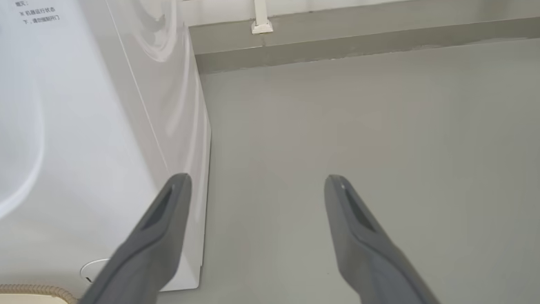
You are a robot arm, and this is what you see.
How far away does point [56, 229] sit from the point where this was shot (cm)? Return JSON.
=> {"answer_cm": 41.1}
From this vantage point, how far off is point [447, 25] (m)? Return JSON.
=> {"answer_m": 1.127}
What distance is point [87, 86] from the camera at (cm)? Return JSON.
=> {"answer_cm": 29.2}
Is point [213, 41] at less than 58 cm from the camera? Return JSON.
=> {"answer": false}
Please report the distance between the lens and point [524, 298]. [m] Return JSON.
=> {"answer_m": 0.523}
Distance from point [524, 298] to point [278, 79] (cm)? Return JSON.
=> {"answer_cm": 81.9}
